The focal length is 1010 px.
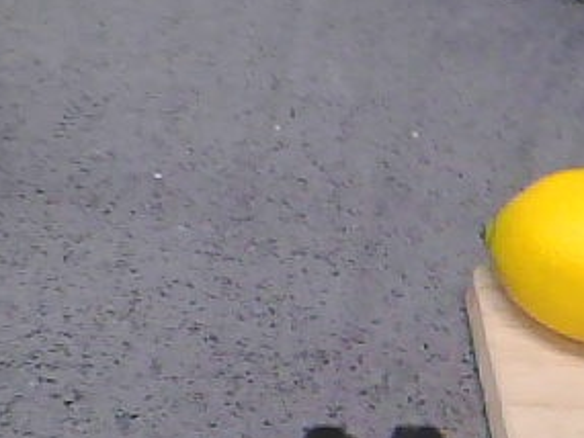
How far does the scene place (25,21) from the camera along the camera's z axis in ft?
1.878

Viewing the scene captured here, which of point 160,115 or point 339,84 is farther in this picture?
point 339,84

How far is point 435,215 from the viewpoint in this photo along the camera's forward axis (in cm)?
47.1

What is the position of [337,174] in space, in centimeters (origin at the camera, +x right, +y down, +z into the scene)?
(2.2, -2.1, 48.9)

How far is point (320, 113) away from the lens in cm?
53.2

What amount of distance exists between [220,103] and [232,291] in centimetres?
14.8

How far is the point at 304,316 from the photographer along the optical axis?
15.99 inches

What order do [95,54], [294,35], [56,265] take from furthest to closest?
[294,35], [95,54], [56,265]

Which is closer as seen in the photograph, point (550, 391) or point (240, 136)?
point (550, 391)

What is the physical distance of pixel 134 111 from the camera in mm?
512

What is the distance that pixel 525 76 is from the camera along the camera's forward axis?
0.595 meters

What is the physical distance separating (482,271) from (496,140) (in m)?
0.141

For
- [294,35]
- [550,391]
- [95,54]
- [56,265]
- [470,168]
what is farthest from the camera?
[294,35]

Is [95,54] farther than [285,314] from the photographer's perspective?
Yes

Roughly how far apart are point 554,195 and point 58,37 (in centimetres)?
31.2

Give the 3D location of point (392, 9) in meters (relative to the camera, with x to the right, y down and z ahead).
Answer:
(0.065, -0.135, 0.645)

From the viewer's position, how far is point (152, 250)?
42.8 centimetres

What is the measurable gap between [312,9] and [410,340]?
0.294m

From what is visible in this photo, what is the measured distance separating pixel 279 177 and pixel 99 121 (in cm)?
9.4

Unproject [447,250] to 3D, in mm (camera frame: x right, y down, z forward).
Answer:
(70, 14, 451)

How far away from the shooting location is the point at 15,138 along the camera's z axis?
1.583ft

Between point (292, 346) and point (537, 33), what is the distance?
1.135 feet

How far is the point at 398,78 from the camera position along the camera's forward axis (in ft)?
1.880
